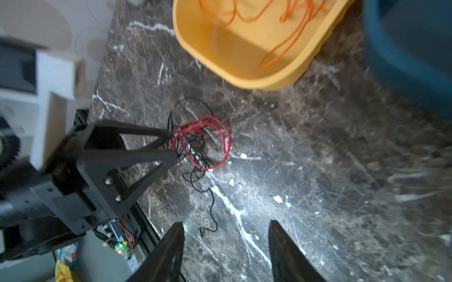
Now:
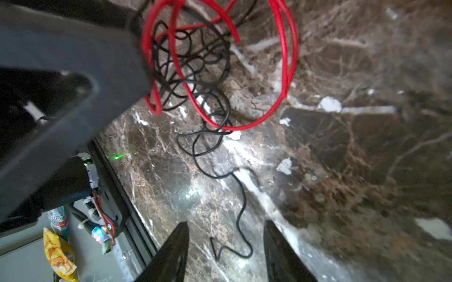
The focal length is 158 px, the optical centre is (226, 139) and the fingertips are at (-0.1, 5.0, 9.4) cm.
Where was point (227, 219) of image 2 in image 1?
[209, 214]
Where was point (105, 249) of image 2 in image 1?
[127, 257]
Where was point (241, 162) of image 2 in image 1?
[214, 182]
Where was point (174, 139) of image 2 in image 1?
[179, 173]
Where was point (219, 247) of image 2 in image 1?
[203, 230]
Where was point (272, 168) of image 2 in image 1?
[227, 184]
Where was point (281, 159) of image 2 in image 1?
[230, 179]
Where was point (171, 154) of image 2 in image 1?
[177, 182]
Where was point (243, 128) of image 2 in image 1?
[214, 166]
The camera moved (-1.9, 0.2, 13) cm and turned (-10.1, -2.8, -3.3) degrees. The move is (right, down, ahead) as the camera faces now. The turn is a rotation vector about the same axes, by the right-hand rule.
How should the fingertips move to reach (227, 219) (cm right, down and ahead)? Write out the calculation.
Match in image 1: (209, 214)
Lens distortion: small
Corrected for the turn = (209, 214) rotated by (10.1, 2.8, 3.3) degrees = (214, 181)
Disparity in y = 181 - 219 = -38 px
Pixels from centre = 181 - 139 = 42 px
Depth = (focal length * move down - pixels from centre * move ahead) / disparity = (158 * 0.2 - 42 * 13) / (-38) = (31.6 - 546) / (-38) = -514.4 / (-38) = 13.5 cm
Right of the camera: about 0.1 cm
Down from the camera: about 6.4 cm
From the fingertips = (right, down, depth) - fingertips = (0.1, 6.4, 13.5) - (-0.1, 5.0, 9.4) = (0.2, 1.4, 4.1) cm
Is that point where the fingertips would close? no
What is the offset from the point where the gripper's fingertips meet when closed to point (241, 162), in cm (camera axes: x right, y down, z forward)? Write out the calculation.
Match in image 1: (214, 182)
Lens distortion: small
Corrected for the turn = (214, 182) rotated by (10.1, 2.8, 3.3) degrees = (220, 153)
Disparity in x = 220 - 241 = -21 px
Pixels from centre = 220 - 226 = -6 px
Depth = (focal length * move right - pixels from centre * move ahead) / disparity = (158 * (-1.9) - (-6) * 13) / (-21) = (-300.2 - (-78)) / (-21) = -222.2 / (-21) = 10.6 cm
Right of the camera: about 1.1 cm
Down from the camera: about 1.4 cm
From the fingertips = (right, down, depth) - fingertips = (1.1, 1.4, 10.6) - (-0.1, 5.0, 9.4) = (1.2, -3.6, 1.2) cm
Is that point where the fingertips would close? no
